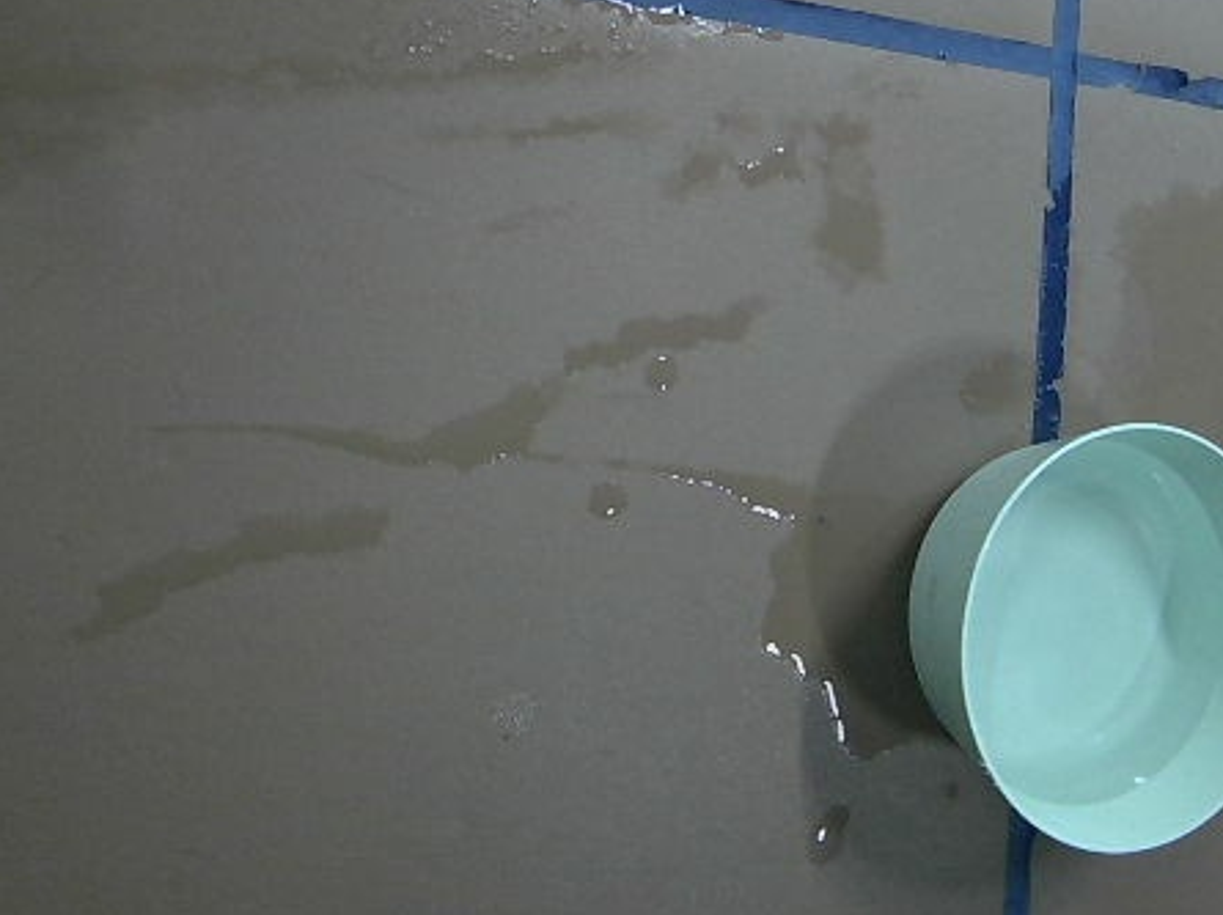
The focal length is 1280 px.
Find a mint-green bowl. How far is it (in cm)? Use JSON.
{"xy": [1100, 597], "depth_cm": 39.8}
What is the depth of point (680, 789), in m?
0.353
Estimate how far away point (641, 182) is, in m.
0.354
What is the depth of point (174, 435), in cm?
30.7
